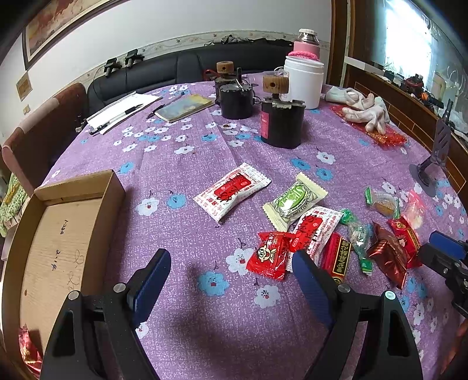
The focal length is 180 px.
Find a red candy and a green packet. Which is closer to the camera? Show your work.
Red candy: at (267, 262), depth ≈ 12.5 cm
Green packet: at (288, 207), depth ≈ 14.8 cm
Depths: 12.5 < 14.8
Closer: red candy
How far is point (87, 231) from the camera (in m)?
0.153
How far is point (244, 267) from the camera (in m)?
0.135
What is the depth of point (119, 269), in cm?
13.2
